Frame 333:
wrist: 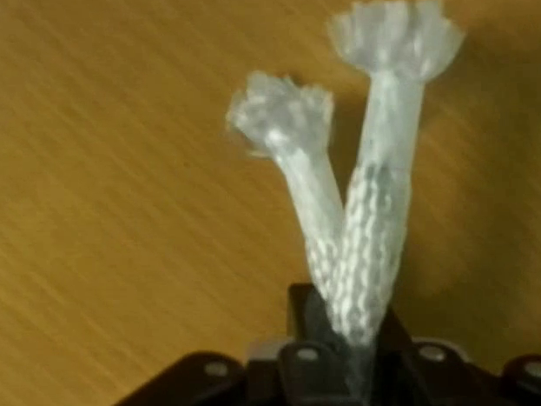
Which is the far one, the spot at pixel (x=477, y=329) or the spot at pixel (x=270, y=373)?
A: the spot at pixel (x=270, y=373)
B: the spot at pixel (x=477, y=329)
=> B
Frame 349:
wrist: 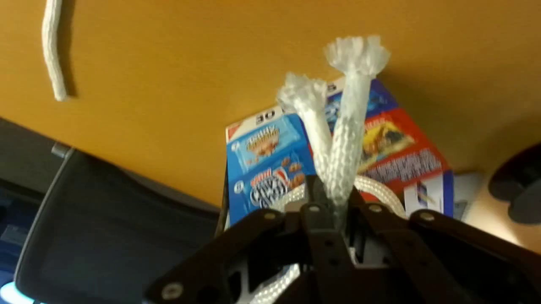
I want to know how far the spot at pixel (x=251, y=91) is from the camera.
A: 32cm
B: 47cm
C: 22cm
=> B
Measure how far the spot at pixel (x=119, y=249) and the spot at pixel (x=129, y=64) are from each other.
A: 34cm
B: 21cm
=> A
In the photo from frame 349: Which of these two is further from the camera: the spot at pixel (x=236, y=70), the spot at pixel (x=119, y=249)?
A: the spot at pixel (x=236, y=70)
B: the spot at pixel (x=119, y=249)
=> B
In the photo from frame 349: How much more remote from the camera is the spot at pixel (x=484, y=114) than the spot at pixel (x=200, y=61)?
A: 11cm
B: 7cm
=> A
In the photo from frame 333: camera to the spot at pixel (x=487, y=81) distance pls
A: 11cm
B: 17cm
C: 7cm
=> B
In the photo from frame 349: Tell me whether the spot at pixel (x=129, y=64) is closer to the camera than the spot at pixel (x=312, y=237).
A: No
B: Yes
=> A
